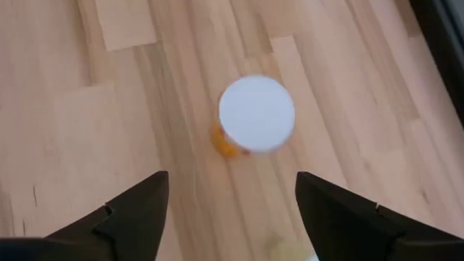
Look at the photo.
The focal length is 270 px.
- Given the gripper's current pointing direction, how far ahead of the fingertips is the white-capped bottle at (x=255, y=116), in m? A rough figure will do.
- 0.05 m
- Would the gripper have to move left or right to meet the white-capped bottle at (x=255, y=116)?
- Right
